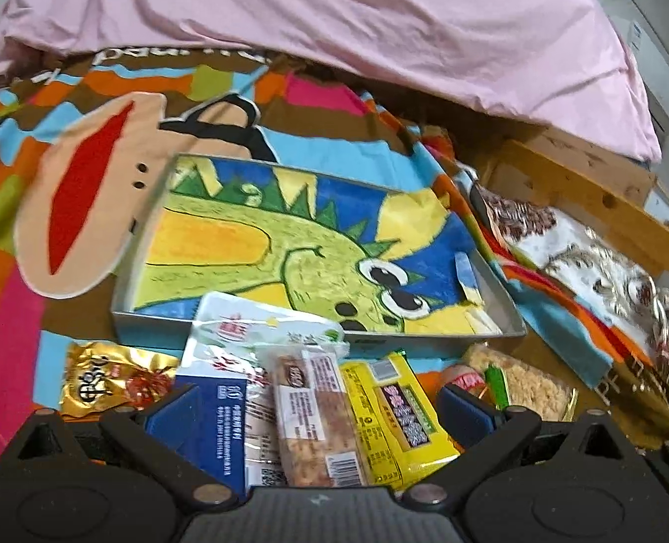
Calculate the distance from the gold foil packet at column 116, row 380 to point column 29, row 199.
=> 22.9 cm
Calculate the distance from the shallow metal tray at column 129, row 271 to the pink quilt at column 343, row 18.
=> 59.4 cm
Calculate the distance from point column 301, row 223 to point column 571, row 434.
=> 36.9 cm
Calculate the distance from the blue-and-white pouch at column 215, row 419 to the yellow packet at column 397, row 414.
=> 10.6 cm
Calculate the distance from point column 244, row 281 to point column 525, row 471.
=> 28.6 cm
Calculate the distance from point column 50, row 306 to point column 400, row 126.
=> 59.5 cm
Find the depth of the blue-and-white pouch at column 215, row 419.
=> 18.1 cm
